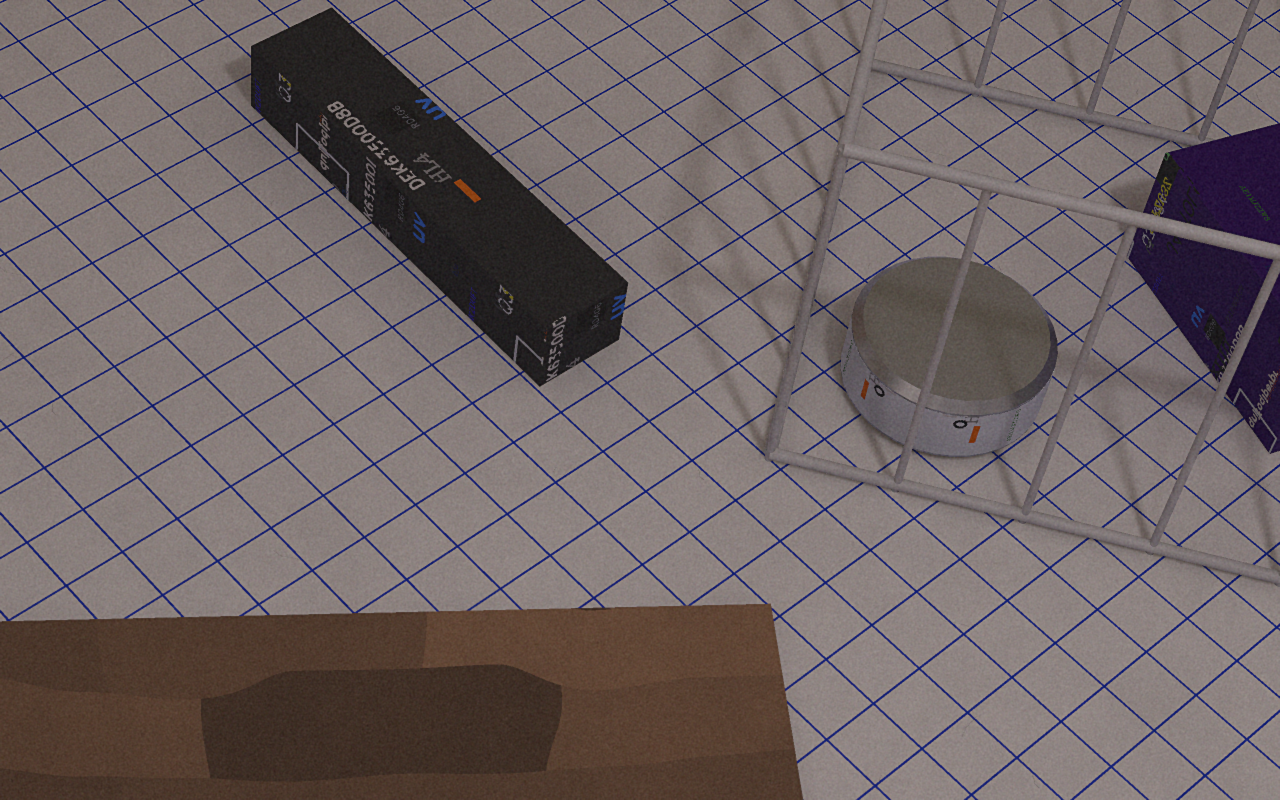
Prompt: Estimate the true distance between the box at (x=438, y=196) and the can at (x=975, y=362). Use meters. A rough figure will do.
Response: 0.23 meters

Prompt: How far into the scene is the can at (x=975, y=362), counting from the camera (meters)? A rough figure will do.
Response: 1.06 meters

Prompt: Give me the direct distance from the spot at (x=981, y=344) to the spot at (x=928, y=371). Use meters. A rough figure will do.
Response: 0.07 meters

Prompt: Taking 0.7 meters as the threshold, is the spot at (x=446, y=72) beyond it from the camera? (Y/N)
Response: Y

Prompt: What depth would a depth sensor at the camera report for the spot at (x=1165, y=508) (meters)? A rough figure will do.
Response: 1.03 meters

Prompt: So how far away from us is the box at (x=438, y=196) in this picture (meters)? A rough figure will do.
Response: 1.08 meters

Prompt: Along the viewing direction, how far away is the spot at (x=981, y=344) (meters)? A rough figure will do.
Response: 1.06 meters

